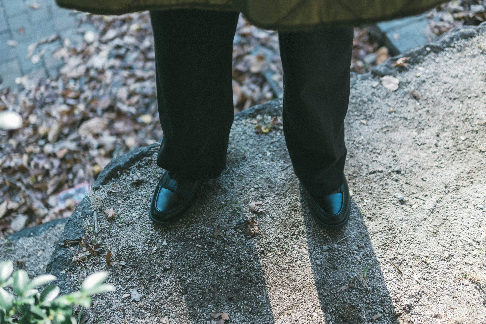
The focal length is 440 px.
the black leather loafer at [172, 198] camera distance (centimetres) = 101
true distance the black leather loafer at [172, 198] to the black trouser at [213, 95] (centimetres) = 29
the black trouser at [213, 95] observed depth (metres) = 0.86
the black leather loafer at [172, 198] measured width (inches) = 4
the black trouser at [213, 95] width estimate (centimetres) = 37
